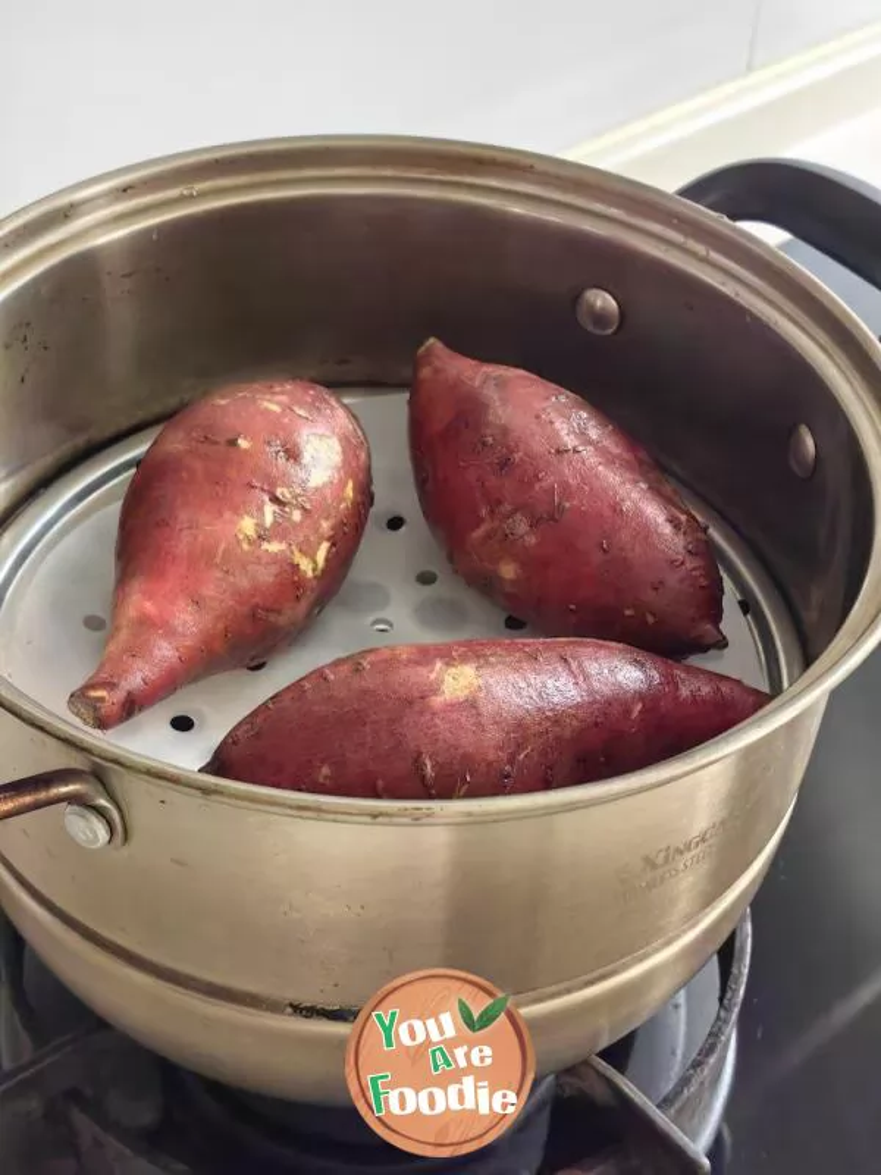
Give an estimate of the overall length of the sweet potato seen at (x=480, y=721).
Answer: About 16.0 centimeters.
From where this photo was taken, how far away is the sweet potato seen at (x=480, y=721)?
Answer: About 58.9 centimeters.
